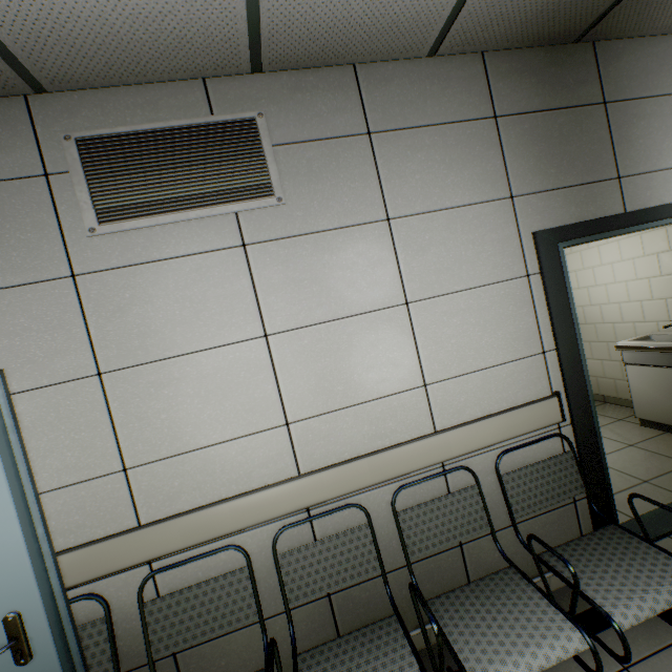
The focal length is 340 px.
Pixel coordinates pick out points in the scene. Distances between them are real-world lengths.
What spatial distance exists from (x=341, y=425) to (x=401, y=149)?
5.26 feet

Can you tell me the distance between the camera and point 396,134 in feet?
6.29

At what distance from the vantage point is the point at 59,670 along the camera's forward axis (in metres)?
1.41

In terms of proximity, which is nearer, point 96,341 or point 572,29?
point 96,341

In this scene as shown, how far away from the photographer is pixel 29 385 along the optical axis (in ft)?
5.19

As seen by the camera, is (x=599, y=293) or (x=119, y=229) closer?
(x=119, y=229)

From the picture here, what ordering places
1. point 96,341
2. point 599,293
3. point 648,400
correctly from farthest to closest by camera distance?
point 599,293
point 648,400
point 96,341

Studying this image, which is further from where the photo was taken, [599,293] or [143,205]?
[599,293]

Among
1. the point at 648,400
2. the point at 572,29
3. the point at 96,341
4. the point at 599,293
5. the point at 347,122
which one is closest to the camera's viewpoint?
the point at 96,341

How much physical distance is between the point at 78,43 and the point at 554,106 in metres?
2.55

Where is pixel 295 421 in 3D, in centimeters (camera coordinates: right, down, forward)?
(-22, 46, 181)

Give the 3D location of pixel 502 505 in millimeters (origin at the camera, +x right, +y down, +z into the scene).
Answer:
(1014, 1033, 2047)

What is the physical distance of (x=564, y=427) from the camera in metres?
2.13

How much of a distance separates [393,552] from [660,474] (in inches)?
106

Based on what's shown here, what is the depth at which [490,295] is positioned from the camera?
2.03 meters

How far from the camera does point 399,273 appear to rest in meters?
1.92

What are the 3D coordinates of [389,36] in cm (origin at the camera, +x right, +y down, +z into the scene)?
(27, -153, 171)

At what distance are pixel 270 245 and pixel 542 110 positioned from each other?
1.90 meters

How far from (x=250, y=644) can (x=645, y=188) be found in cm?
365

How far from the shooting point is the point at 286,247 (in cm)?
180

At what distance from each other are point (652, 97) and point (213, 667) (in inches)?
171

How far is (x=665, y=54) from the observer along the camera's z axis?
7.45 feet

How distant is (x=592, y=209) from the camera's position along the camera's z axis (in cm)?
217
